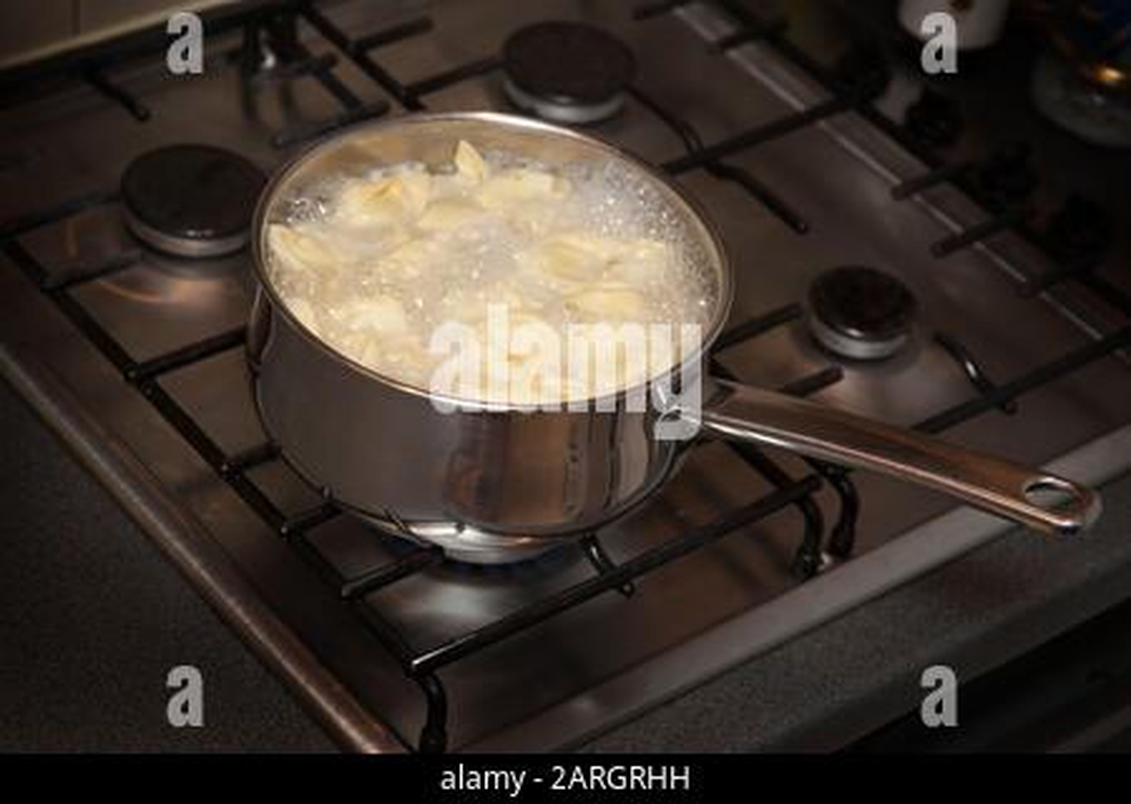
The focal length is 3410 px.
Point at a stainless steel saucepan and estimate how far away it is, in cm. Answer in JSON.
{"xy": [551, 453], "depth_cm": 127.9}
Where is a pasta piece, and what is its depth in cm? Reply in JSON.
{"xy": [385, 199], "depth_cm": 138.7}
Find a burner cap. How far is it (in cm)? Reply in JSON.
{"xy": [192, 199], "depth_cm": 148.8}
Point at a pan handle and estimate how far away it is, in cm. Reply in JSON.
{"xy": [896, 456], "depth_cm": 131.6}
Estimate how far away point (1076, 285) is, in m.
1.56
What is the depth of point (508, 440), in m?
1.27
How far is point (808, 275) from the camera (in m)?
1.53
